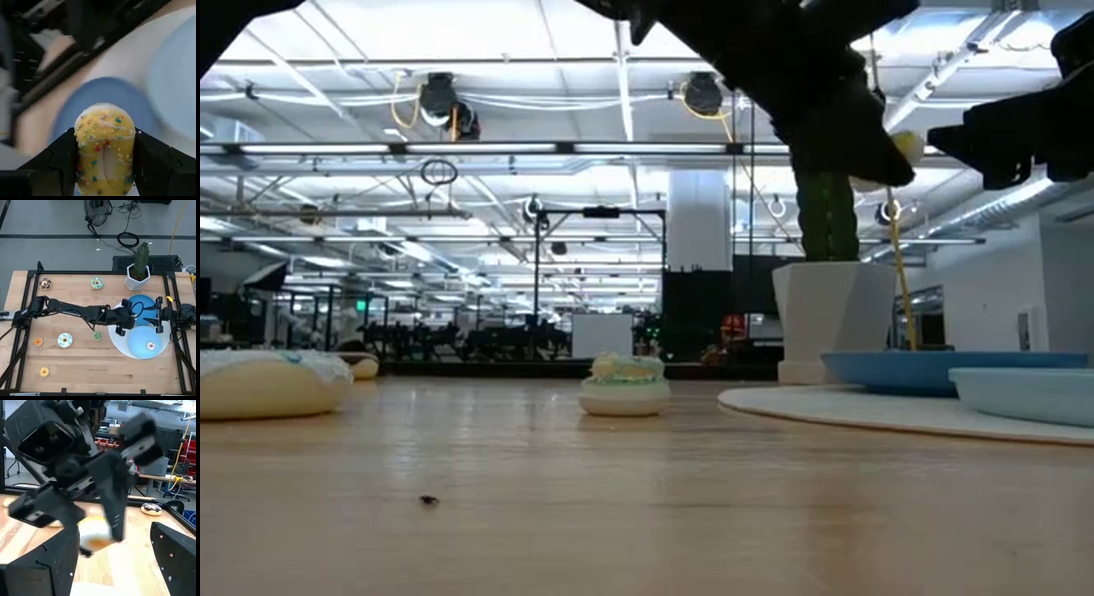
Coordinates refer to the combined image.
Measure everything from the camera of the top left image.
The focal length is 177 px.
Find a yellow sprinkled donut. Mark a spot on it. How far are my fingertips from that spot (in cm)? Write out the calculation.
Where the fingertips would meet: pixel (100, 130), depth ≈ 11.0 cm
Yellow sprinkled donut: pixel (105, 146), depth ≈ 8.2 cm
Ahead = object depth − fingertip depth = 8.2 − 11.0 = -2.8 cm
Right of the fingertips ≈ 0.0 cm
Down from the fingertips ≈ 0.3 cm
Straight-line distance = √(ahead² + right² + down²) = √((-2.8)² + 0.0² + 0.3²) = 2.8 cm
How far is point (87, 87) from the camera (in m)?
0.313
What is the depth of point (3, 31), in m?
0.140
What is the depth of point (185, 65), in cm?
22.9
